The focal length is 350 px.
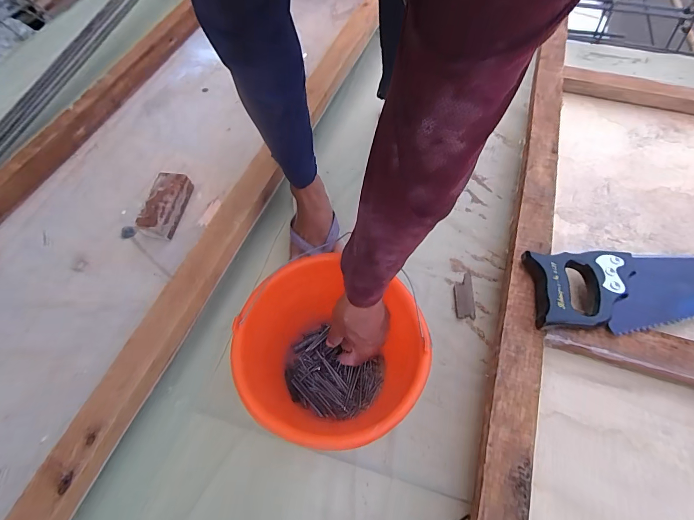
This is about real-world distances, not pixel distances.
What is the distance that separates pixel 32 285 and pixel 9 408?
0.203 m

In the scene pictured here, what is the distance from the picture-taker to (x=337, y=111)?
2.936 ft

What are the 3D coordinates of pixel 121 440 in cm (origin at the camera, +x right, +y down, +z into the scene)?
(-32.5, 26.0, 51.4)

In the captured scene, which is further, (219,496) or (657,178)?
(657,178)

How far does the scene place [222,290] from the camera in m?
0.653

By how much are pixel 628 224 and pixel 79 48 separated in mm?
1389

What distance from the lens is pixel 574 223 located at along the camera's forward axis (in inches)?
24.93

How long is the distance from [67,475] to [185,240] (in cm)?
36.9

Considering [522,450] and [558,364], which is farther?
[558,364]

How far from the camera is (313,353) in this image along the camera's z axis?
0.577 meters

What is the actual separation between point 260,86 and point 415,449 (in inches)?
20.81

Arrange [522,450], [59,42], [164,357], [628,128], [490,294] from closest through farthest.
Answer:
1. [522,450]
2. [164,357]
3. [490,294]
4. [628,128]
5. [59,42]

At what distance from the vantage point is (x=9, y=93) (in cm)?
108.5

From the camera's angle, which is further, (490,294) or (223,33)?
(490,294)

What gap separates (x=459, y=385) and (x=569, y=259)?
254 millimetres

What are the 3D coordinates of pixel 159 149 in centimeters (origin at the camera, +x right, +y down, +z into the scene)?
(-40.5, -24.1, 76.4)

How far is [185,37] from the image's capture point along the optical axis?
0.904 metres

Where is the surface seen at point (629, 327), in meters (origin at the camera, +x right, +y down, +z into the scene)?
(0.390, 0.092, 0.489)

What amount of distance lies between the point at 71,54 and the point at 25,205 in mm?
543

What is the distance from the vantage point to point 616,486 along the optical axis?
44.1cm

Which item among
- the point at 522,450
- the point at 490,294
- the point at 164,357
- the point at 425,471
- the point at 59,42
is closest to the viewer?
the point at 522,450

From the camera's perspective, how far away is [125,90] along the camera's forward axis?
81.8cm

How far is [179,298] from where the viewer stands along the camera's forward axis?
0.565m
